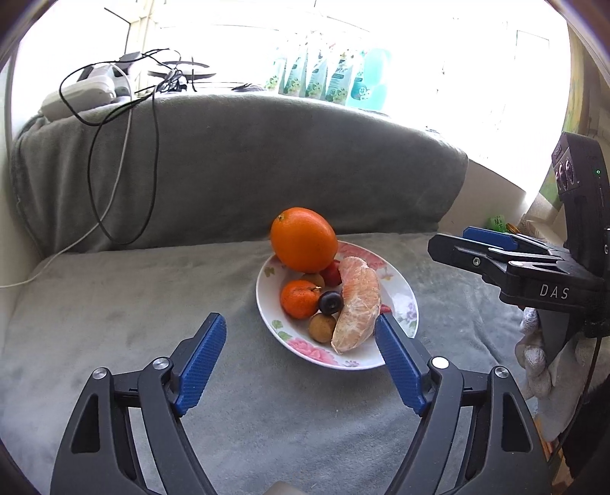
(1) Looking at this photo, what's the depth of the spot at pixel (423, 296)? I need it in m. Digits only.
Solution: 0.295
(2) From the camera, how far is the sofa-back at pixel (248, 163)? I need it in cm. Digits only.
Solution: 27.0
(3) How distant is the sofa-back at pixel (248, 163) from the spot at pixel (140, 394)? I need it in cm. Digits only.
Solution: 26.9
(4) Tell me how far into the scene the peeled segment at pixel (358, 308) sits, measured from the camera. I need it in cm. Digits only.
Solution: 19.8
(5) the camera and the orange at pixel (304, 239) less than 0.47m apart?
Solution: Yep.
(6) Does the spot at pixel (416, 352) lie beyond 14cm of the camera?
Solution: Nope.
